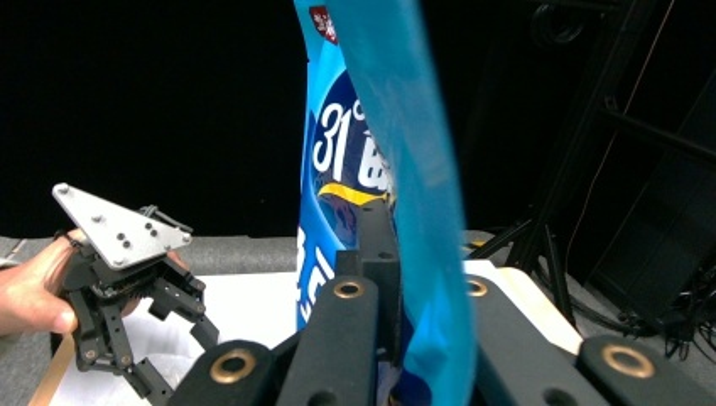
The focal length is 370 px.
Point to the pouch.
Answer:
(372, 170)

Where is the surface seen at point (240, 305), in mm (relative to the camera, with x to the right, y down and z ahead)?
(-138, 120, 433)

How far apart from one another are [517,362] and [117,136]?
1.349 metres

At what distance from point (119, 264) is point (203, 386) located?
0.239 meters

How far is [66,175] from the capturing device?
1.174 meters

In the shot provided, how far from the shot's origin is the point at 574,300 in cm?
145.6

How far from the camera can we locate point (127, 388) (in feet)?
1.102

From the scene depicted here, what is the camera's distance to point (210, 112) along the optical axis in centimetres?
114.5

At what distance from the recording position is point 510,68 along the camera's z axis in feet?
3.902

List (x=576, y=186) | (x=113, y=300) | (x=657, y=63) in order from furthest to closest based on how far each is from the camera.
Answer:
(x=576, y=186) → (x=657, y=63) → (x=113, y=300)

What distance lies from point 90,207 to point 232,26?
939 millimetres

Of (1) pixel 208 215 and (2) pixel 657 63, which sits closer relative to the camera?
(2) pixel 657 63

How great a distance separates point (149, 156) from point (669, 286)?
5.937 ft

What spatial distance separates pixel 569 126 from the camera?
3.921 feet

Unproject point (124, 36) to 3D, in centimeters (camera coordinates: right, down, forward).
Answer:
(-64.1, -45.8, 100.1)

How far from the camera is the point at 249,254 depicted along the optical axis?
148.1 centimetres

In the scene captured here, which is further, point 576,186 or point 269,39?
point 576,186

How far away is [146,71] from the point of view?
1.054 m
